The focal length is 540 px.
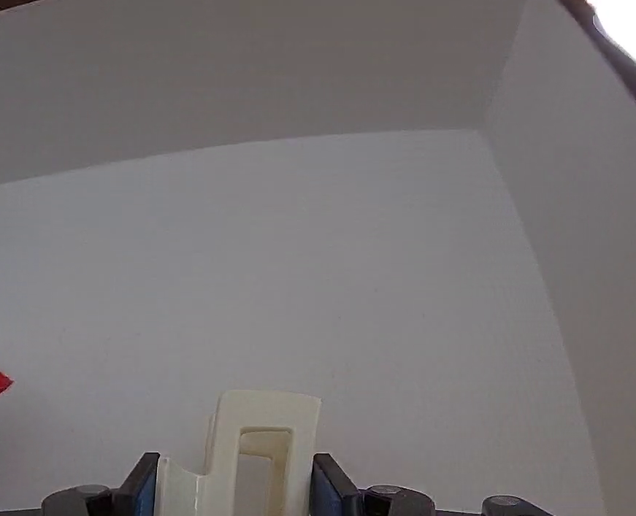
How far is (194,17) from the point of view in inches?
8.08

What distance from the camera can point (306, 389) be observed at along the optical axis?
21.0 cm

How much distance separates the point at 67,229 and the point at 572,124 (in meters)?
0.23

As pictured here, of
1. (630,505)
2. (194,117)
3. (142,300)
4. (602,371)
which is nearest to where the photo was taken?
(630,505)

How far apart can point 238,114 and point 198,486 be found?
184 mm

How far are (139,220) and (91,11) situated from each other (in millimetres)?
101

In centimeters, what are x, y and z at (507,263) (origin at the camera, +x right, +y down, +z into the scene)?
(8.9, 0.1, 24.6)

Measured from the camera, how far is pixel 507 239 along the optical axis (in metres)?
0.25

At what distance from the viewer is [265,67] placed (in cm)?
23.5

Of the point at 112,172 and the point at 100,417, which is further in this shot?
the point at 112,172

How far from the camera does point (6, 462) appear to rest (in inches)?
7.11

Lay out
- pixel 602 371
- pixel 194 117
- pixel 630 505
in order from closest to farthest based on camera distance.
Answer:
pixel 630 505 < pixel 602 371 < pixel 194 117

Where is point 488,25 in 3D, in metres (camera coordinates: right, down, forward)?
(0.081, -0.108, 0.228)

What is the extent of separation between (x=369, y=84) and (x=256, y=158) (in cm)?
6.7

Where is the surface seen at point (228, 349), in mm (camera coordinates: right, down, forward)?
(-36, 37, 217)

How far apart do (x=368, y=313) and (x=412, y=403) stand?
4.3 centimetres

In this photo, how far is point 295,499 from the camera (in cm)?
12.6

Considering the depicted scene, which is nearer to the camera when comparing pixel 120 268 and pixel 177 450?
pixel 177 450

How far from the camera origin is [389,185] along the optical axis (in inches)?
10.50

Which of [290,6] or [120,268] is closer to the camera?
[290,6]

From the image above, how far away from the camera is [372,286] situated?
23.7 centimetres

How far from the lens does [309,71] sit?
0.24 m

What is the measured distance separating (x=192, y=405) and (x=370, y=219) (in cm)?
11.7
